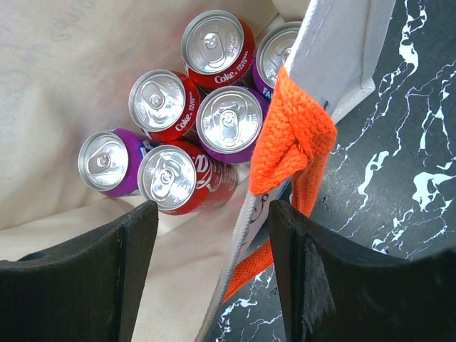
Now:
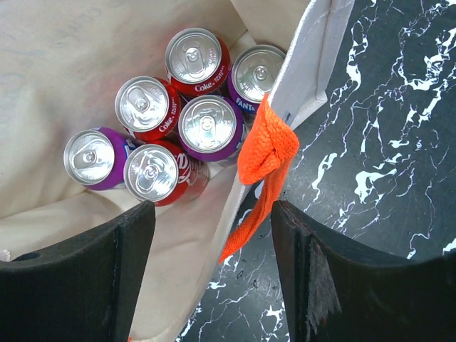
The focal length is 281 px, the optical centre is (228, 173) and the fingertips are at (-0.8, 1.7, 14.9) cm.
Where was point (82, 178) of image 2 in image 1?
[96, 184]
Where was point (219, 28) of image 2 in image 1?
[245, 12]
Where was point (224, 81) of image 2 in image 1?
[248, 70]
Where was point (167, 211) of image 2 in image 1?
[192, 220]
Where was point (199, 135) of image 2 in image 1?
[220, 132]
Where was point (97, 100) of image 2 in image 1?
[113, 99]
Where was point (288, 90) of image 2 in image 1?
[323, 67]
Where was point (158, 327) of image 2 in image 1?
out of view
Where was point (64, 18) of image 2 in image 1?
[60, 3]
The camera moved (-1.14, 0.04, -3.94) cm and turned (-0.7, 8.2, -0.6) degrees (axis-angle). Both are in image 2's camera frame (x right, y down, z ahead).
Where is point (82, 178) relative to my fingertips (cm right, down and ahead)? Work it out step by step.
Match in image 1: (96, 184)
Lens distortion: small
Corrected for the turn = (96, 184) rotated by (0.7, -8.2, 0.6) degrees = (43, 180)
Parallax in x = 43 - 82 = -39 px
Pixels from centre = 43 - 228 = -185 px
Depth = (focal length × move right - pixels from centre × move ahead) / parallax = (281 × (-1.14) - (-185) × (-3.94)) / (-39) = (-320.34 - 728.9) / (-39) = -1049.24 / (-39) = 26.9 cm
Right of the camera = (x - centre x) × depth / focal length = (82 - 228) × 26.9 / 281 = -14.0 cm
Down from the camera = (y - centre y) × depth / focal length = (178 - 173) × 26.9 / 281 = 0.5 cm
Offset = (right, down, depth) - fingertips = (-14.0, 0.5, 26.9) - (-0.8, 1.7, 14.9) = (-13.2, -1.2, 12.0) cm
Between the fingers? no
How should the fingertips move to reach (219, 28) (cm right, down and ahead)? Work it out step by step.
Match in image 1: (245, 12)
Lens distortion: small
Corrected for the turn = (245, 12) rotated by (0.7, -8.2, 0.6) degrees = (206, 7)
Parallax in y = 7 - 28 = -21 px
Pixels from centre = 7 - 173 = -166 px
Depth = (focal length × move down - pixels from centre × move ahead) / parallax = (281 × 0.04 - (-166) × (-3.94)) / (-21) = (11.24 - 654.04) / (-21) = -642.8 / (-21) = 30.6 cm
Right of the camera = (x - centre x) × depth / focal length = (219 - 228) × 30.6 / 281 = -1.0 cm
Down from the camera = (y - centre y) × depth / focal length = (28 - 173) × 30.6 / 281 = -15.8 cm
Offset = (right, down, depth) - fingertips = (-1.0, -15.8, 30.6) - (-0.8, 1.7, 14.9) = (-0.2, -17.5, 15.7) cm
Between the fingers? no
